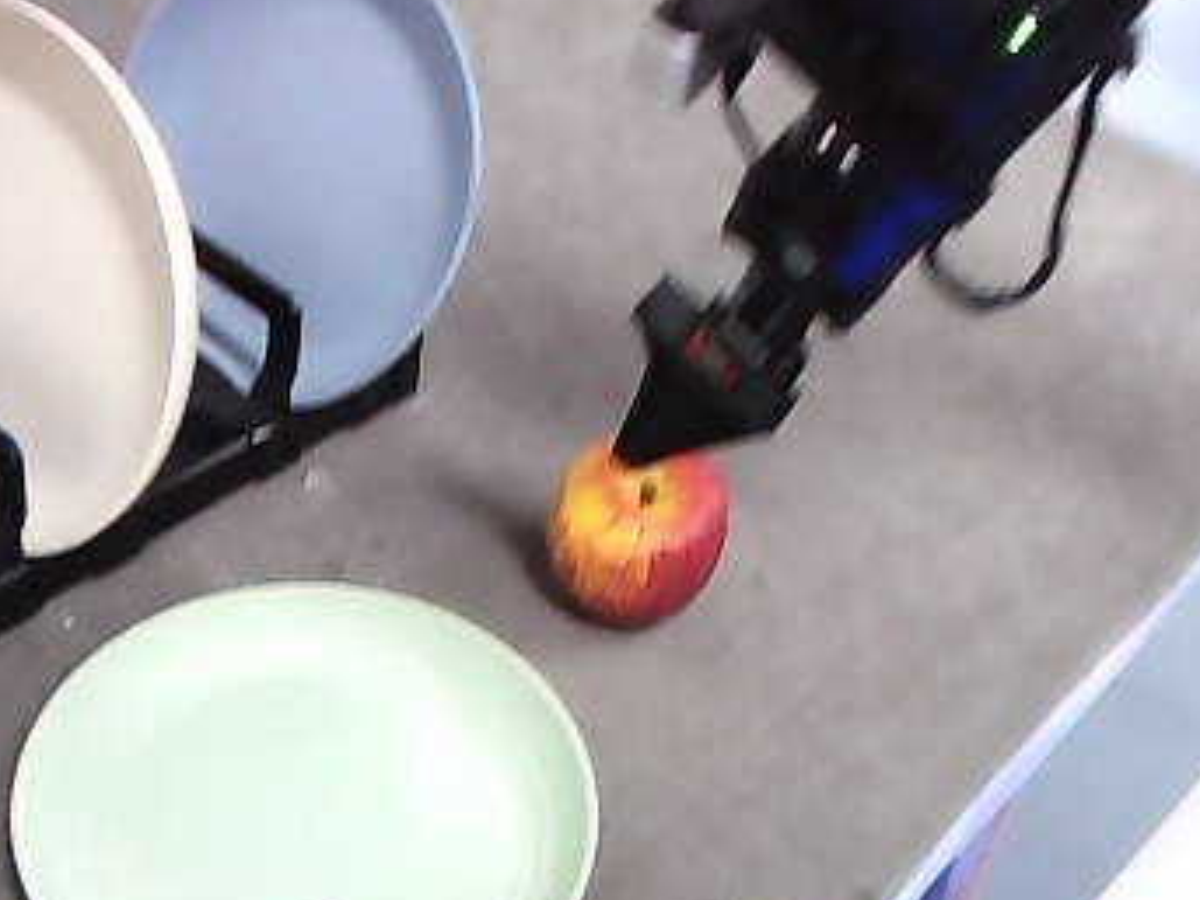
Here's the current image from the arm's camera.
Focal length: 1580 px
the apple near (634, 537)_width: 6.9 centimetres.
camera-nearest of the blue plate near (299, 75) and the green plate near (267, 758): The green plate.
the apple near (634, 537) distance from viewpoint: 61.6 centimetres.
